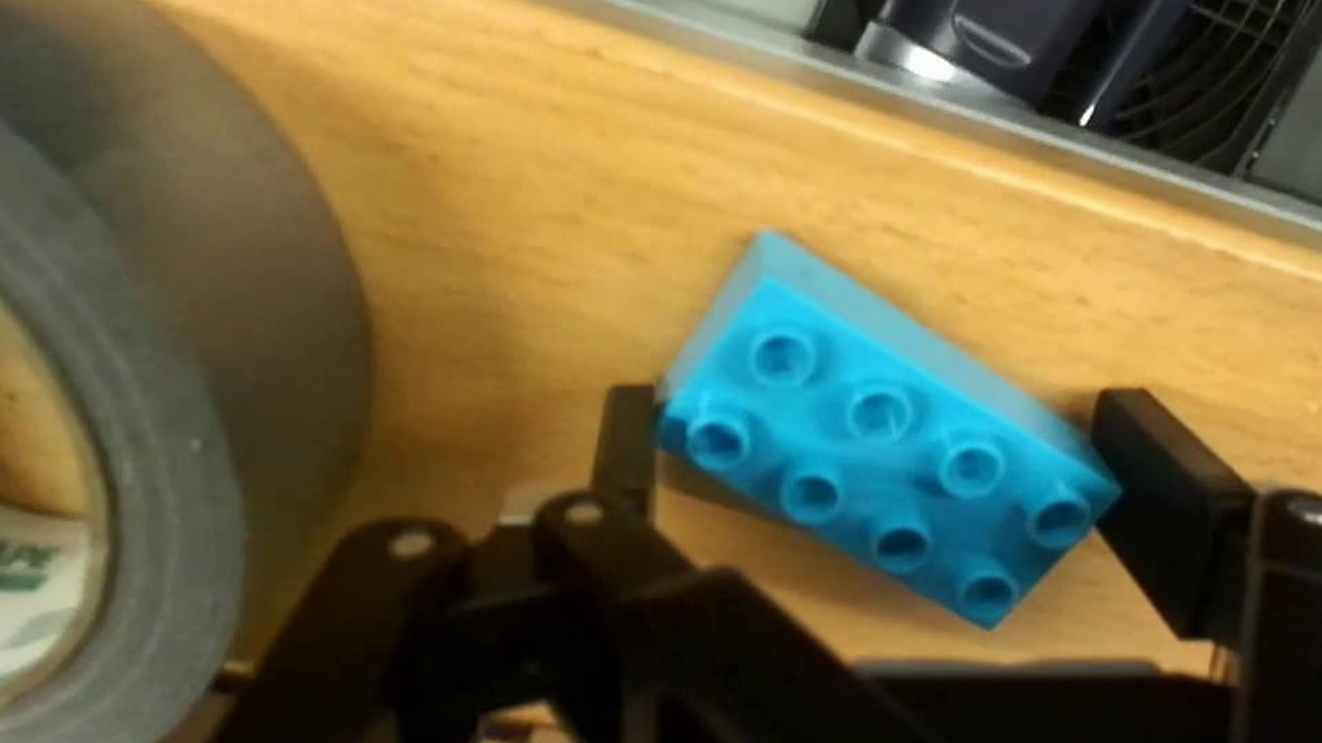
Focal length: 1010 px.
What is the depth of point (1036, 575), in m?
0.155
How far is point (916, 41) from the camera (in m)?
0.243
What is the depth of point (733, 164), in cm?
15.1
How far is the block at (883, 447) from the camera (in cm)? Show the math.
True size ≈ 3.6 cm
Edges: (822, 541), (951, 344)
Size in the image = sqrt((951 - 822)^2 + (541 - 344)^2) = 235 px
Depth = focal length * true size / size in the image = 1010 * 3.6 / 235 = 15.5 cm
